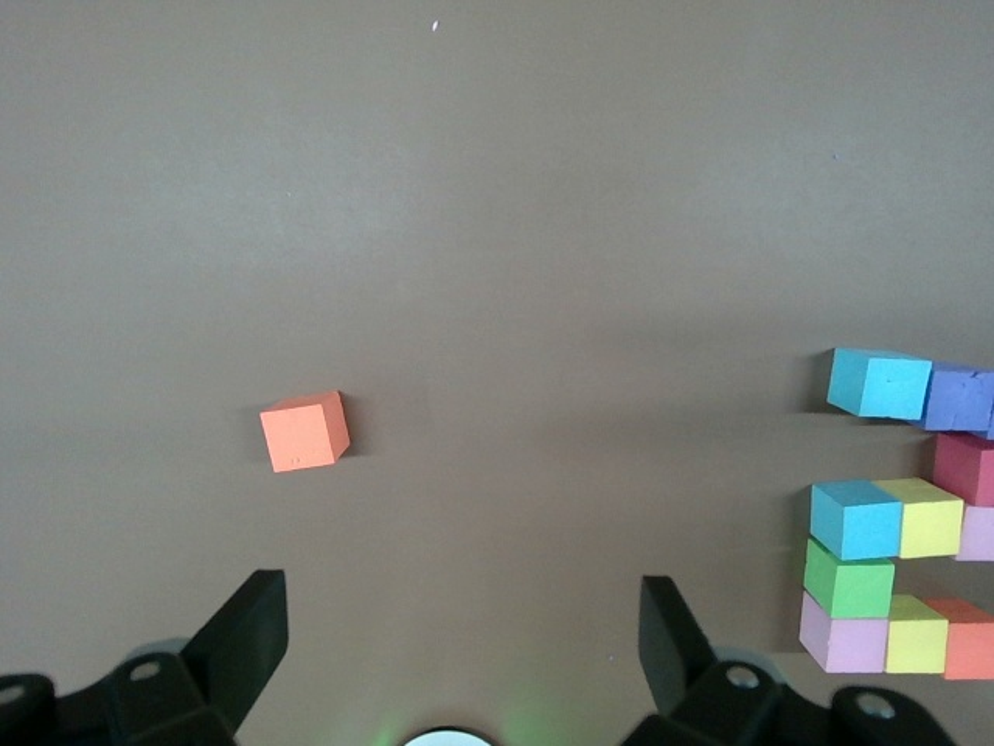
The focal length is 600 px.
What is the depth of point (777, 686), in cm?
10.2
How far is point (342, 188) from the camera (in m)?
0.58
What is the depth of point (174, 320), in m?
0.60
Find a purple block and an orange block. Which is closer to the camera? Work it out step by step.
Purple block: pixel (847, 645), depth ≈ 62.4 cm
Orange block: pixel (305, 428), depth ≈ 56.4 cm
Compare the depths: 56.4 < 62.4
Closer to the camera: orange block
